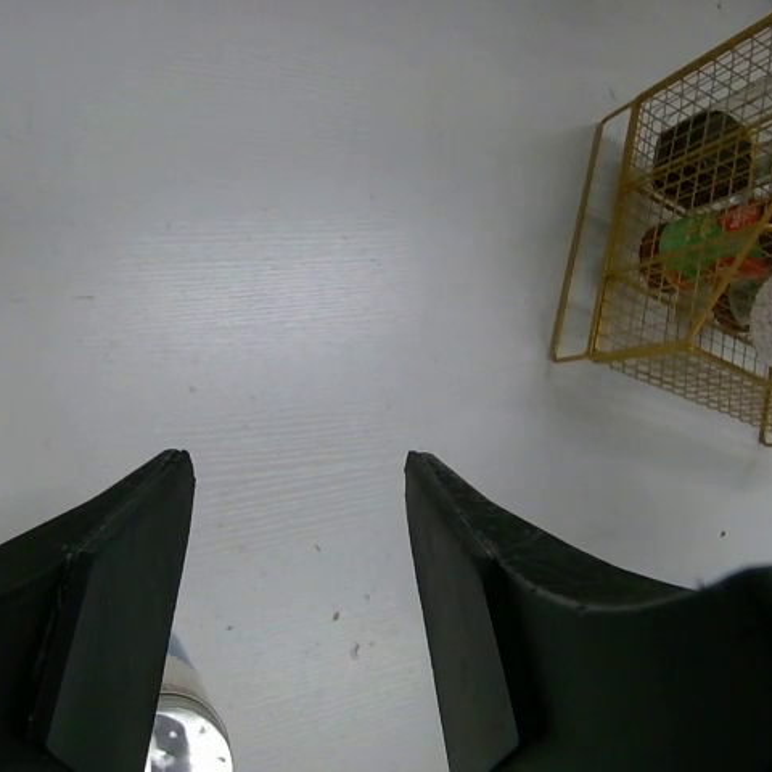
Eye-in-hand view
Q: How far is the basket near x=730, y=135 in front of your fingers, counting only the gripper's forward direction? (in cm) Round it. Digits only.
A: 32
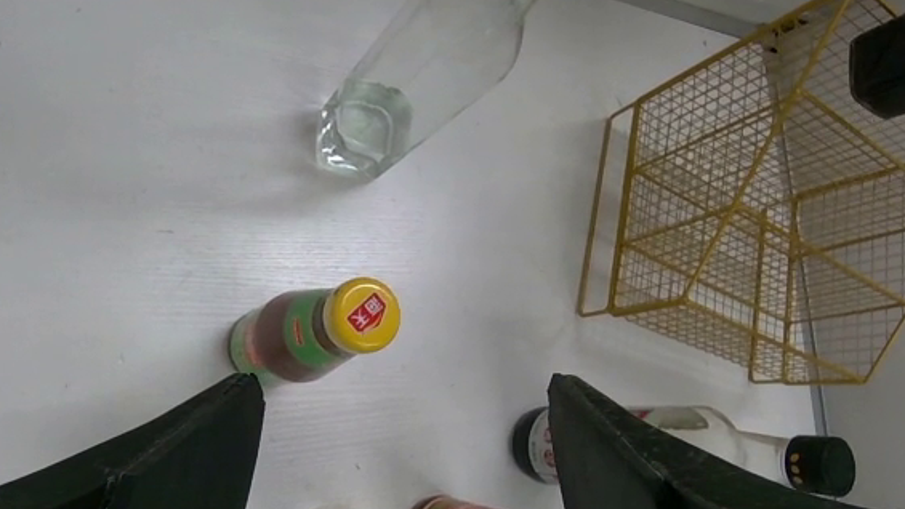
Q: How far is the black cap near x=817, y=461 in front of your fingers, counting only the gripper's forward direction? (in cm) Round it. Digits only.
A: 6
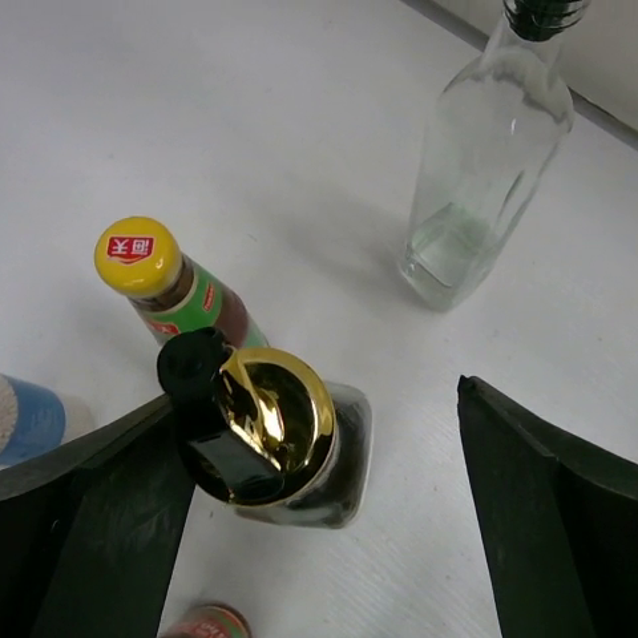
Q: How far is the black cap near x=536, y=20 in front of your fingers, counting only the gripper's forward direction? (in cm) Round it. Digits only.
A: 11
